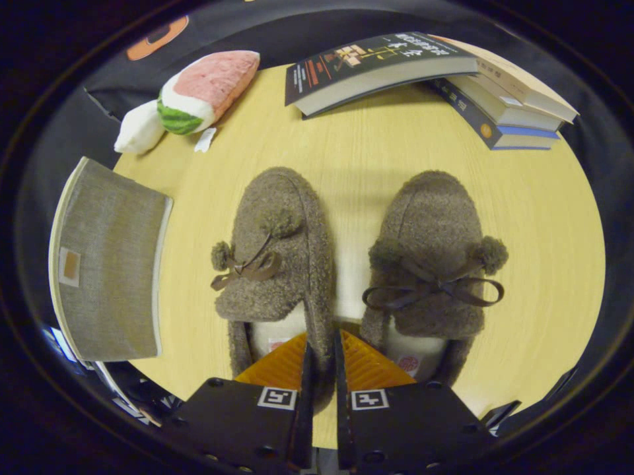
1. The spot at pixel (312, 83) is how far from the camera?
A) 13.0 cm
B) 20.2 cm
B)
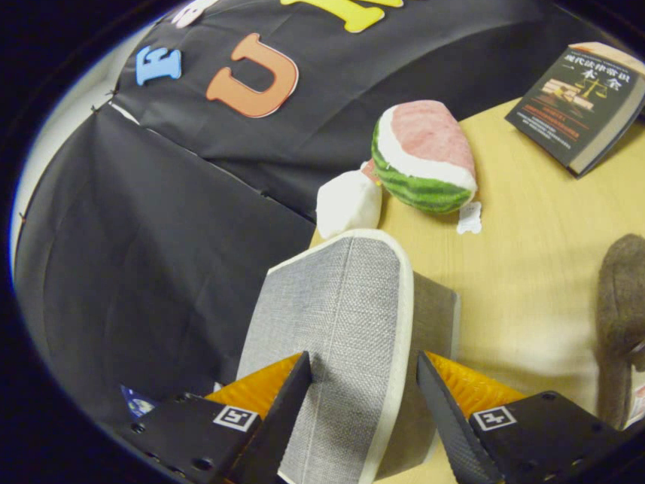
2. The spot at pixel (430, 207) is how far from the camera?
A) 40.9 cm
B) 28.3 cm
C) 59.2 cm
B)
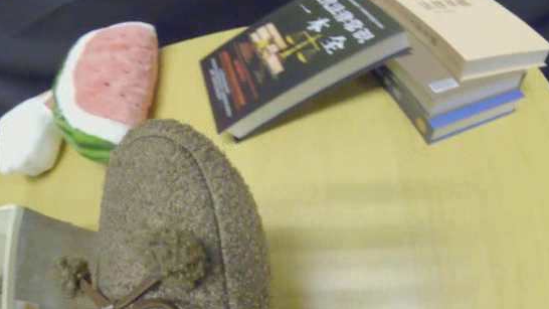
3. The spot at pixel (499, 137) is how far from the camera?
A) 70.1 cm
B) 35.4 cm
B)
